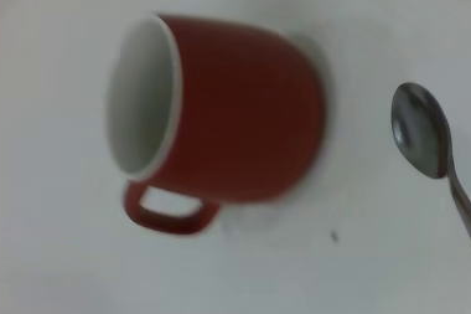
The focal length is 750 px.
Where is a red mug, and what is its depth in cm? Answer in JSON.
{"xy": [217, 107], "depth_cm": 33.9}
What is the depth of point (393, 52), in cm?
35.0
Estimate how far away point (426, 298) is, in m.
0.33
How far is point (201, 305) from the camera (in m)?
0.47
